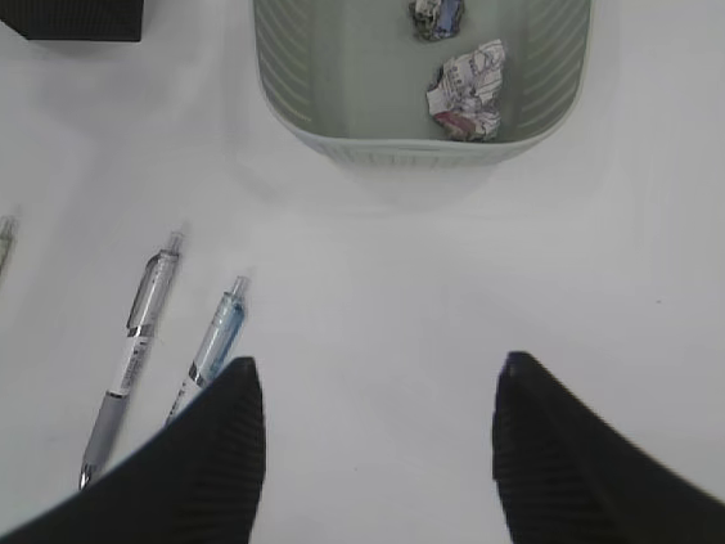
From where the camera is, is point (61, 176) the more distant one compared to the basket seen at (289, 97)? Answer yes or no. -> yes
